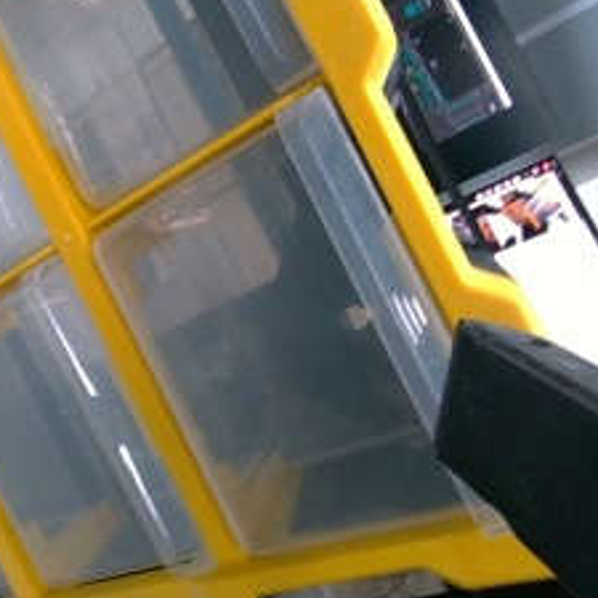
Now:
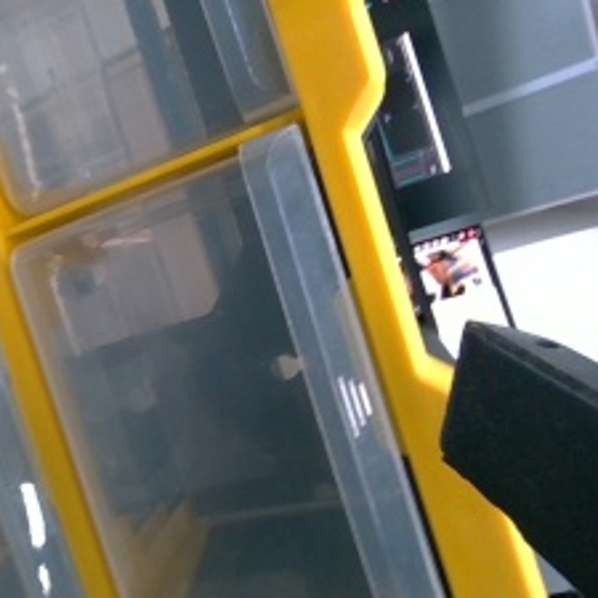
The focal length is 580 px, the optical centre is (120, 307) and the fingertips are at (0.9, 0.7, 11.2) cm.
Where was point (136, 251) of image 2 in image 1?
[199, 225]
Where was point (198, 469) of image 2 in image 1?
[286, 421]
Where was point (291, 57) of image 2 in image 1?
[307, 29]
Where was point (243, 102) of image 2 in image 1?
[272, 76]
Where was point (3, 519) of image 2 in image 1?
[125, 486]
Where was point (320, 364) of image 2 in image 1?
[374, 286]
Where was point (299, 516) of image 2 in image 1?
[381, 447]
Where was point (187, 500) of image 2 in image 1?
[279, 448]
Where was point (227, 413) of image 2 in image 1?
[306, 366]
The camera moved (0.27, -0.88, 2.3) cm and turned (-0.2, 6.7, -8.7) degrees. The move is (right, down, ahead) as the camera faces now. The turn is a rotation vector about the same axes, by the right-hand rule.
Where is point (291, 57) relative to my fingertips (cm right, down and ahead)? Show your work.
Match in image 1: (307, 29)
Lens distortion: small, but the parallax is too slight for a reliable depth
Depth ≈ 12.0 cm
Right of the camera = (x - centre x) · depth / focal length = (291 - 120) · 12.0 / 580 = 3.5 cm
Down from the camera = (y - centre y) · depth / focal length = (57 - 307) · 12.0 / 580 = -5.2 cm
From the fingertips = (right, down, depth) - fingertips = (3.5, -5.2, 12.0) - (0.9, 0.7, 11.2) = (2.6, -5.9, 0.8) cm
Between the fingers? no
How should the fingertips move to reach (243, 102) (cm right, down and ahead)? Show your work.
Match in image 1: (272, 76)
Lens distortion: small
With the camera's turn undone = (272, 76) rotated by (0.2, -6.7, 8.7) degrees = (234, 100)
Shift in x = 234 - 243 = -9 px, too small to triangulate
Depth ≈ 12.8 cm
Right of the camera = (x - centre x) · depth / focal length = (243 - 120) · 12.8 / 580 = 2.7 cm
Down from the camera = (y - centre y) · depth / focal length = (102 - 307) · 12.8 / 580 = -4.5 cm
From the fingertips = (right, down, depth) - fingertips = (2.7, -4.5, 12.8) - (0.9, 0.7, 11.2) = (1.8, -5.2, 1.6) cm
Between the fingers? no
